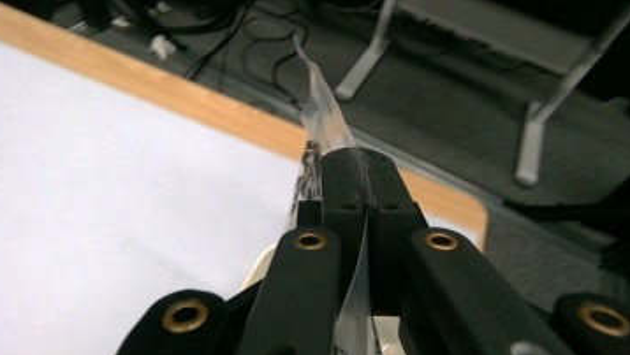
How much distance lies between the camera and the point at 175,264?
0.36m

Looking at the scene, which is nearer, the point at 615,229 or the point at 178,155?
the point at 178,155

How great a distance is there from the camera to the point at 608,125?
1.62 meters

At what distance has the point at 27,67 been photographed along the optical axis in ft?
1.57

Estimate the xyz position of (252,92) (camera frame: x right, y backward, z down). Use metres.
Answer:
(-0.233, -1.424, -0.319)

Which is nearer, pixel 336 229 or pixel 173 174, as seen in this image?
pixel 336 229

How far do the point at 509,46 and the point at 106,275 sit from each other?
1.52 m

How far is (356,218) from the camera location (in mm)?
82

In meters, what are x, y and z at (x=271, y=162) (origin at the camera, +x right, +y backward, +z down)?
(-0.050, -0.444, -0.018)

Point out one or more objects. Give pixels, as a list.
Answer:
- packet (324, 122)

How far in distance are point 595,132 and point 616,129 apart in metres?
0.13

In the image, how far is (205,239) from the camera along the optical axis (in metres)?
0.38

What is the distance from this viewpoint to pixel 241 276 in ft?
1.19

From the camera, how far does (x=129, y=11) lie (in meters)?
1.49

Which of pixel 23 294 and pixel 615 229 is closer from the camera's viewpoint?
pixel 23 294

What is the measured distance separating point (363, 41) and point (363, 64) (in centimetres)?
21.2

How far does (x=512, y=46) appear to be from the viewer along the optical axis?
1405 mm

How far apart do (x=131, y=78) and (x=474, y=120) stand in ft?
4.36
